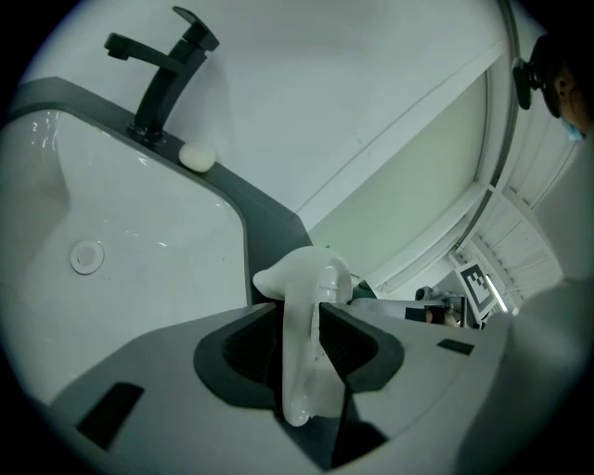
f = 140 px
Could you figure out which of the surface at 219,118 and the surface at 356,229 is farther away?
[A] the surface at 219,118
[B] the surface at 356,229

B

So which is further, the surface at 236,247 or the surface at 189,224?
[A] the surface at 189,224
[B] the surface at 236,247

B

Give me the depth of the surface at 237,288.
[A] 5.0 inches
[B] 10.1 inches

A

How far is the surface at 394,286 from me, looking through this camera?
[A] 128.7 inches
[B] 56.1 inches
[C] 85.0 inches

C

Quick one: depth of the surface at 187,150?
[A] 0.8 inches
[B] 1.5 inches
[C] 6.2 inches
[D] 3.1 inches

C

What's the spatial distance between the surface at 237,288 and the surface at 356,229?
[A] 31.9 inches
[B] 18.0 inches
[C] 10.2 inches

A

